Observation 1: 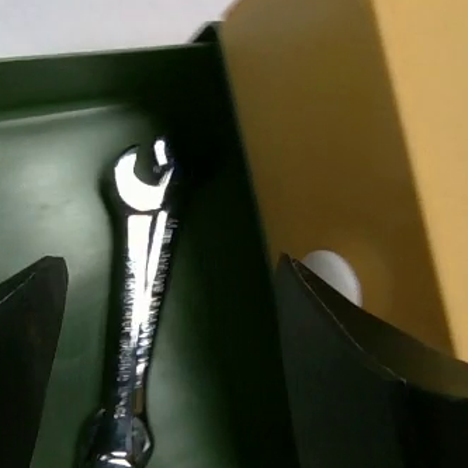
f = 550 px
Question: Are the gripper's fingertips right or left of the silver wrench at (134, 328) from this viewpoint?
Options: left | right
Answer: right

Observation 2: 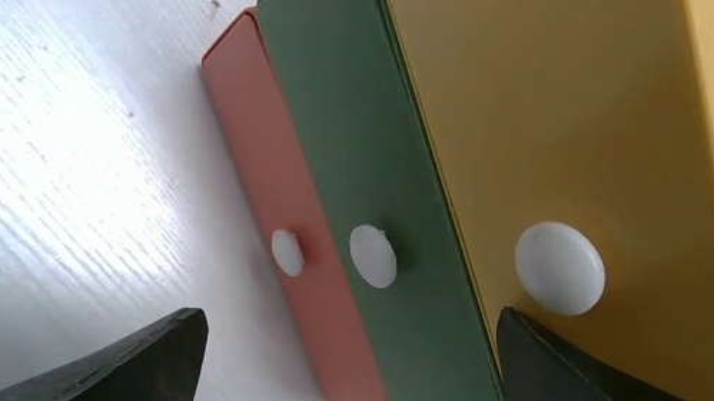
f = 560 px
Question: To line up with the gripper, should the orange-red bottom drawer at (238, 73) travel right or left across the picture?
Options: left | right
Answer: right

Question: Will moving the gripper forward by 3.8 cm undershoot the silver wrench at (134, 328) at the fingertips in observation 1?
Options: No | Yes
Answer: No

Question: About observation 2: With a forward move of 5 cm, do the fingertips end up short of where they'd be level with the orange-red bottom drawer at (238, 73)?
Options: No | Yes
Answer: Yes

